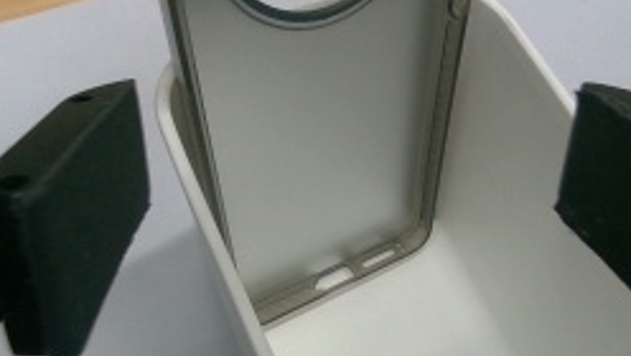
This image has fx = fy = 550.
What's the camera depth reading for the case at 329,97 (centimetres)? Reply in plain English. It may not be in the frame, in which case answer absent.
Answer: The case at 329,97 sits 15.1 cm from the camera.
The spot at 268,138 vs the spot at 385,286, which is nearer the lens? Reply in plain English.
Answer: Between the spot at 268,138 and the spot at 385,286, the one that comes first in depth is the spot at 268,138.
Depth of the spot at 510,171 from the viewer (centimetres)? Reply in plain English.
Answer: The camera's distance to the spot at 510,171 comes out to 16.5 cm.
